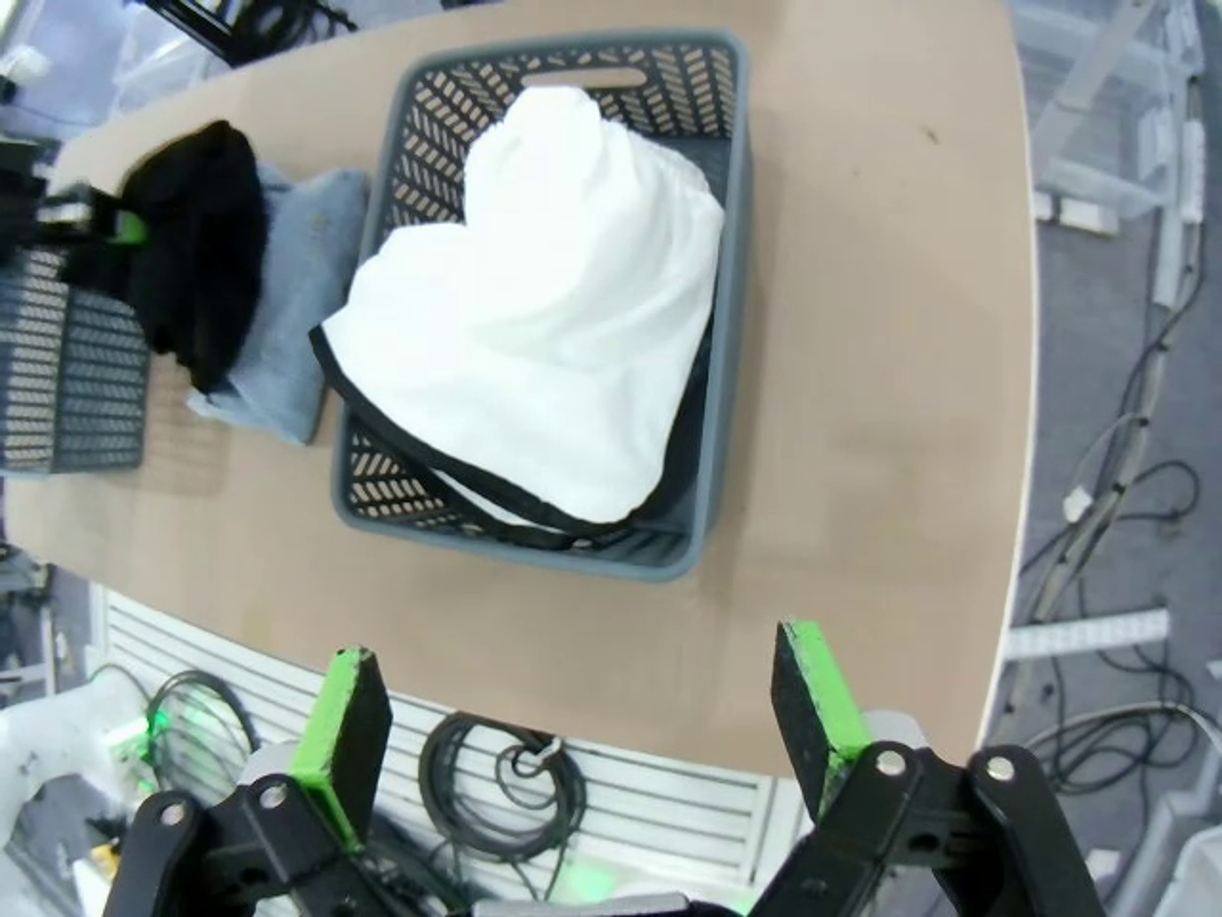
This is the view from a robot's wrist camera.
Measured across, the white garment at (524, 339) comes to 6.6 inches.
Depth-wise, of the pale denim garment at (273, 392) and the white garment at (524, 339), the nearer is the white garment.
